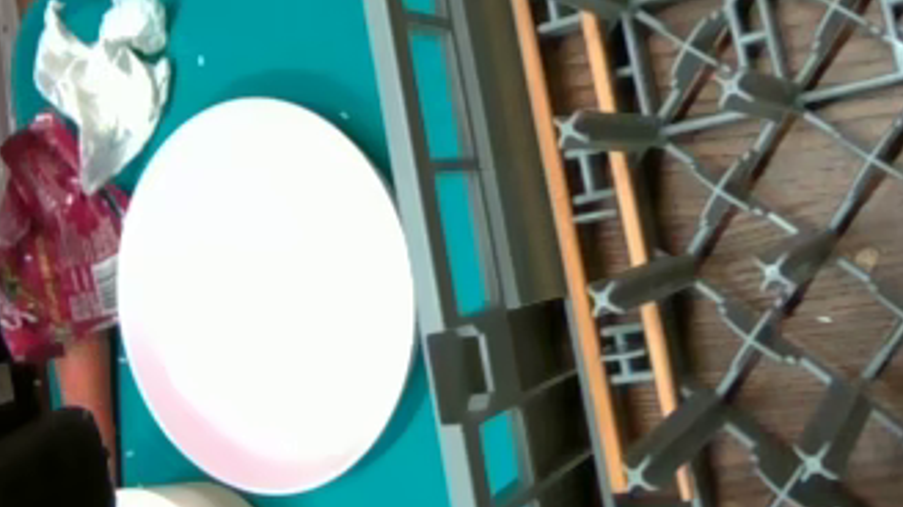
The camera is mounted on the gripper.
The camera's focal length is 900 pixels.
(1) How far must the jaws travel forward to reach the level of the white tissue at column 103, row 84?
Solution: Roughly 357 millimetres.
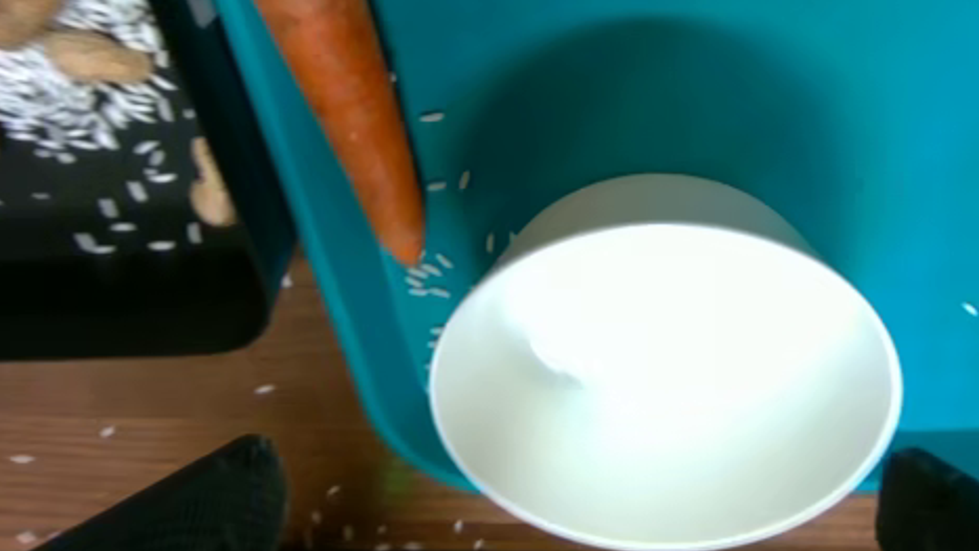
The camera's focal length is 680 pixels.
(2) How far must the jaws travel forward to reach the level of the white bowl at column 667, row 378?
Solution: Roughly 112 millimetres.
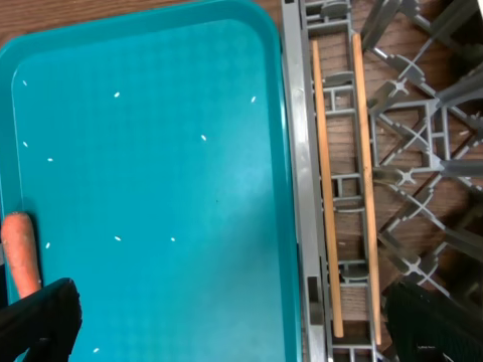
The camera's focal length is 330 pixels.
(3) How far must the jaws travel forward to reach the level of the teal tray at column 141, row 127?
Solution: Roughly 235 millimetres.
